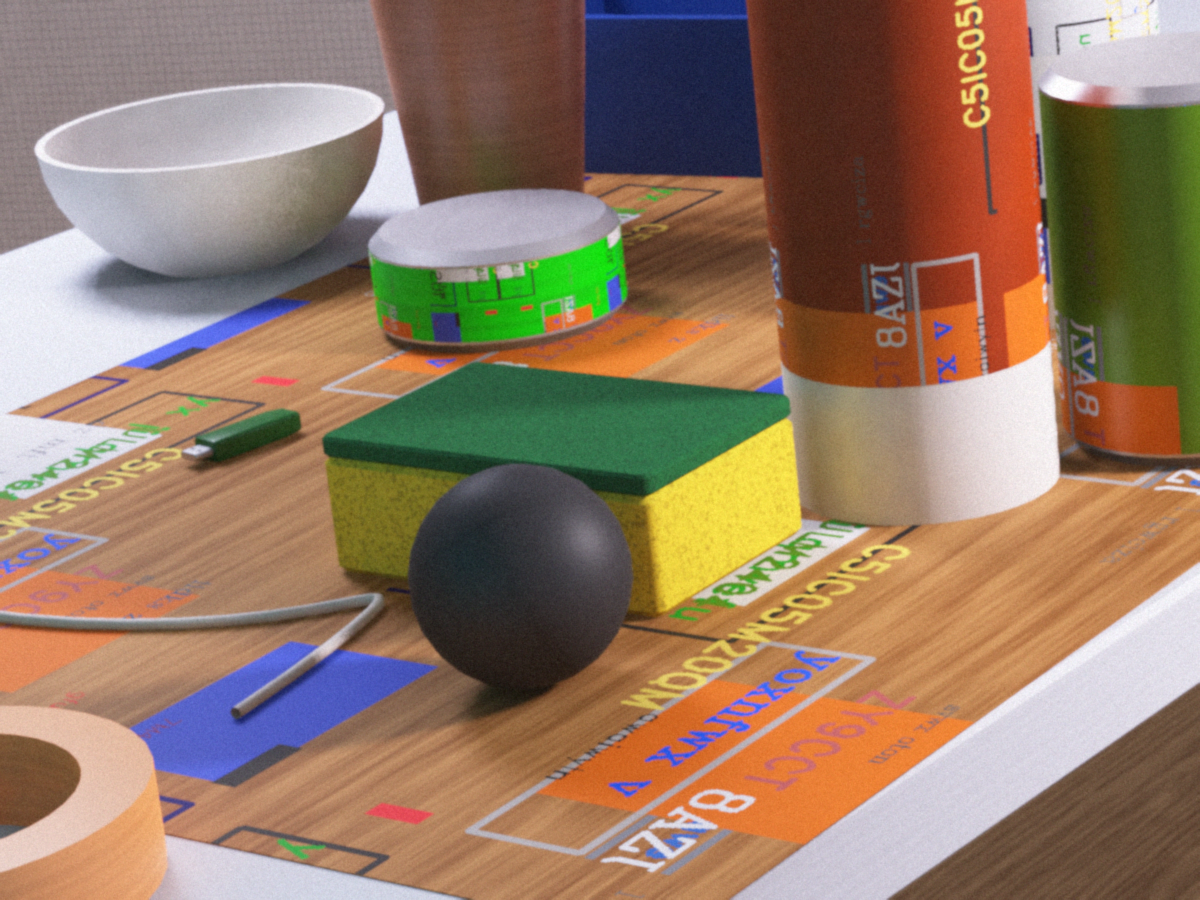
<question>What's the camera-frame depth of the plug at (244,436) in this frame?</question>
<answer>1.178 m</answer>
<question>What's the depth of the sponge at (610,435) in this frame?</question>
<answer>1.026 m</answer>
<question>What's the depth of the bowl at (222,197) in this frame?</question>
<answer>1.344 m</answer>
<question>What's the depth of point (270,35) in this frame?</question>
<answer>4.224 m</answer>
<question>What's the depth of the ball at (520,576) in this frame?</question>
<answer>0.933 m</answer>
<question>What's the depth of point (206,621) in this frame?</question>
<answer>1.032 m</answer>
